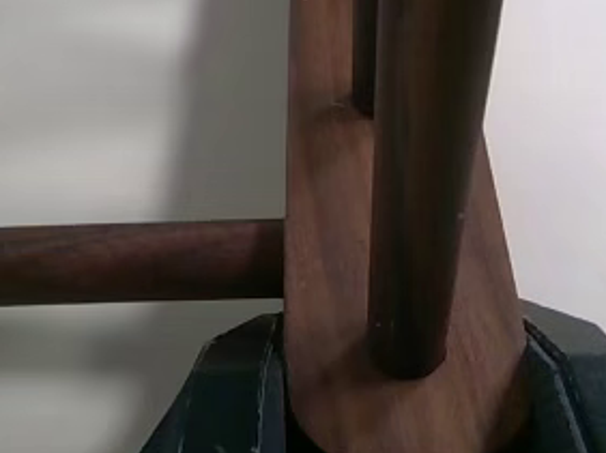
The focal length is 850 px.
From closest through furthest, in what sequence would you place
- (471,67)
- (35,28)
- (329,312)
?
(471,67) → (329,312) → (35,28)

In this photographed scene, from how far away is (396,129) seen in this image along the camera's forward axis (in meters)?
0.064

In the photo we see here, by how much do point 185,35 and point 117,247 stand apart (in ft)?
0.232

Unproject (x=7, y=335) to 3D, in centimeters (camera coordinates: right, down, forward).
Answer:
(-4.1, 1.5, 11.9)

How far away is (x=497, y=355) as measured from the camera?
0.082m

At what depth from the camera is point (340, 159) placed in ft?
0.334

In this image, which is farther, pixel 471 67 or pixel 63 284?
pixel 63 284

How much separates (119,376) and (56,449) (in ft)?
0.042

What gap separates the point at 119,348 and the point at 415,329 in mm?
55

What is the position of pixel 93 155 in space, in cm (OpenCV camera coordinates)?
(-3.4, -1.2, 14.1)

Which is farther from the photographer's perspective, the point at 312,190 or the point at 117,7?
the point at 117,7

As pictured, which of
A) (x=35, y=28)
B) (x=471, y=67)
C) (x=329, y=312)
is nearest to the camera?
(x=471, y=67)

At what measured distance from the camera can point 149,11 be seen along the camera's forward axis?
6.52 inches

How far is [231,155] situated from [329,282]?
5.7cm

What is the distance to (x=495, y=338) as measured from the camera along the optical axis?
0.273 feet

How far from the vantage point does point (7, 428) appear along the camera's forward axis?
109 millimetres

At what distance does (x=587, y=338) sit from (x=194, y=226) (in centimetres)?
4.7

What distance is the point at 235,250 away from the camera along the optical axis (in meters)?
0.101

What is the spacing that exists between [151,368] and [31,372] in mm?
16

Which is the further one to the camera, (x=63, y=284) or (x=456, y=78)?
(x=63, y=284)

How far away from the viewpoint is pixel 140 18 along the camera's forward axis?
16.4 cm

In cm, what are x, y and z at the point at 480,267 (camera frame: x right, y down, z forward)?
(1.9, 0.4, 9.0)

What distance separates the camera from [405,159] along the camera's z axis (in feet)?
0.214
